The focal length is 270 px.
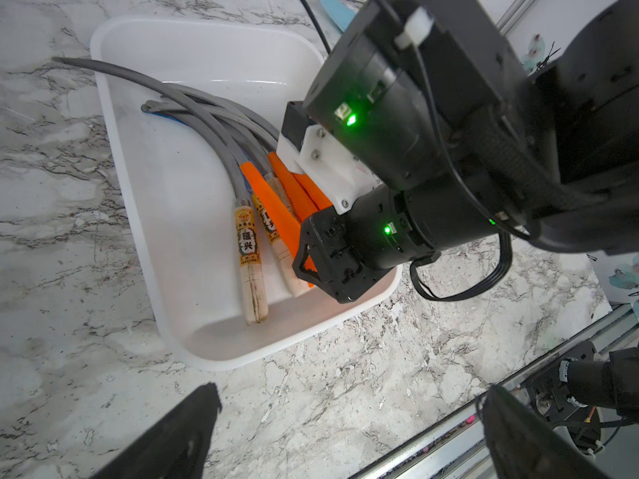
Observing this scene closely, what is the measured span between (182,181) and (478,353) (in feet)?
1.527

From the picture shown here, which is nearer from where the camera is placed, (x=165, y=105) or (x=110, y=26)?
(x=110, y=26)

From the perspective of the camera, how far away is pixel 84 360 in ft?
0.862

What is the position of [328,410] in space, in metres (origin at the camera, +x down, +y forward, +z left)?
(0.184, 0.306, -0.012)

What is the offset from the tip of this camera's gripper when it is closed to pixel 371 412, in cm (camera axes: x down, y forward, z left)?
(14.5, 22.4, -5.5)

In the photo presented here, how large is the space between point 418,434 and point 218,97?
1.597 ft

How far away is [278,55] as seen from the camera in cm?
38.3

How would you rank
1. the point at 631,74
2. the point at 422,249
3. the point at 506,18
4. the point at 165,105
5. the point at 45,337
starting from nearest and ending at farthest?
the point at 631,74, the point at 422,249, the point at 45,337, the point at 165,105, the point at 506,18

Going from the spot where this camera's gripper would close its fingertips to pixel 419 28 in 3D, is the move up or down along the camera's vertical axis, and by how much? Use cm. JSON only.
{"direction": "up", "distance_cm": 12.1}

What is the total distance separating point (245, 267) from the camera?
305 mm

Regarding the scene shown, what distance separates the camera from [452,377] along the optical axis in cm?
36.2

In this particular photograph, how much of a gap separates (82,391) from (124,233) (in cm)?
13.9

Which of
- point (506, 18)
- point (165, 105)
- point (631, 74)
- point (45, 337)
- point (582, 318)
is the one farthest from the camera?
point (506, 18)

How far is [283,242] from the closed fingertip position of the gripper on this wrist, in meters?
0.236

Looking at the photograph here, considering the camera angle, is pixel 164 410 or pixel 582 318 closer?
pixel 164 410

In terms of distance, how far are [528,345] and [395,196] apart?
0.450 metres

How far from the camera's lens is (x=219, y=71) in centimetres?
38.0

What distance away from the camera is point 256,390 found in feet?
0.960

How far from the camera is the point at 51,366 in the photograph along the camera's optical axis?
0.256m

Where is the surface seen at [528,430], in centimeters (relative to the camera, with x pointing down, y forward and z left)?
(4.4, 6.0, -5.1)

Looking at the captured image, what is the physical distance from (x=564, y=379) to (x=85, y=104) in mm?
750

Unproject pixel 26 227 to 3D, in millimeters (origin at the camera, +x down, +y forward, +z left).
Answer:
(-11, 282, 274)

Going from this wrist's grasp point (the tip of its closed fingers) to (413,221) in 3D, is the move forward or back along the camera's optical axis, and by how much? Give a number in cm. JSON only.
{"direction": "forward", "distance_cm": 5.4}

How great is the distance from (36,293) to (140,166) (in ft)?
0.481

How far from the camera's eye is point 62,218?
0.292 meters

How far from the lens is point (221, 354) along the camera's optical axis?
0.800 ft

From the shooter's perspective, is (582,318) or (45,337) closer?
(45,337)
